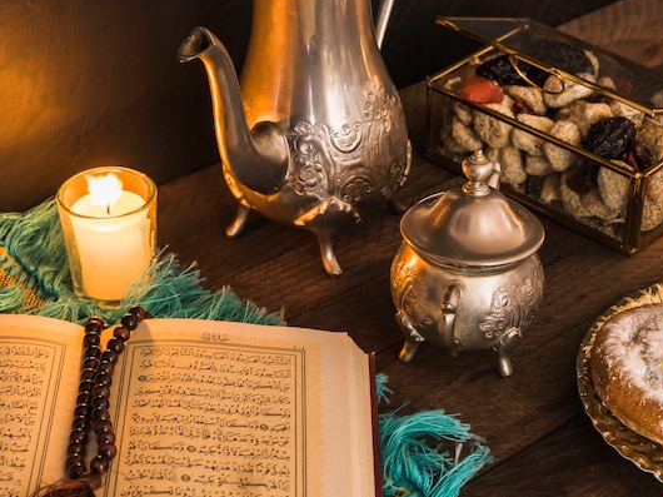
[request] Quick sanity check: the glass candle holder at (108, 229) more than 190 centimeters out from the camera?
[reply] No
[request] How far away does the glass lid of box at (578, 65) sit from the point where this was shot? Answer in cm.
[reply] Somewhere near 100.7 centimeters.
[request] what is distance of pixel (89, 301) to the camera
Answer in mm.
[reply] I'd estimate 894 millimeters.
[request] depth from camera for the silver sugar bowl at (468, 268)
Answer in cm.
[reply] Looks like 82.2 centimeters.
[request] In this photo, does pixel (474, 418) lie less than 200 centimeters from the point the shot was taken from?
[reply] Yes
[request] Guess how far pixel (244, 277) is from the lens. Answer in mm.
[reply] 938 millimeters, roughly.
